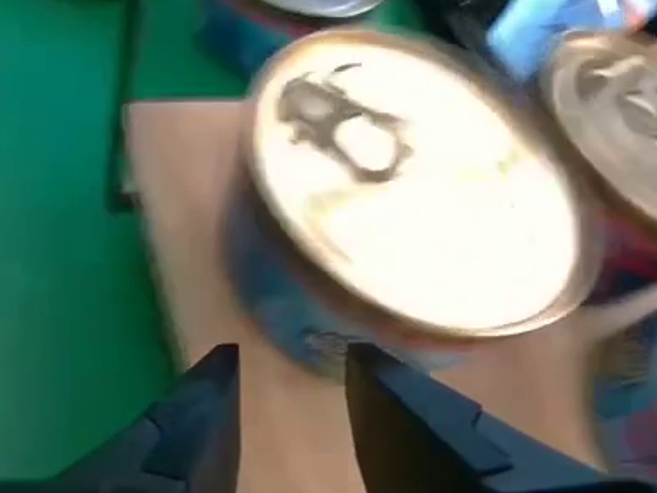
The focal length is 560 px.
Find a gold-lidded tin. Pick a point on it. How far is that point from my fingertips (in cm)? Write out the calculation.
Where the fingertips would meet: pixel (300, 366), depth ≈ 10.9 cm
Gold-lidded tin: pixel (412, 246), depth ≈ 11.0 cm
Ahead = object depth - fingertip depth = 11.0 - 10.9 = 0.1 cm
Right of the fingertips ≈ 2.2 cm
Down from the fingertips ≈ -2.4 cm
Distance = sqrt(ahead^2 + right^2 + down^2) = sqrt(0.1^2 + 2.2^2 + (-2.4)^2) = 3.3 cm
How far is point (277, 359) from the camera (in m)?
0.138
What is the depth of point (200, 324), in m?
0.137
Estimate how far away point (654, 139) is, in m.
0.154
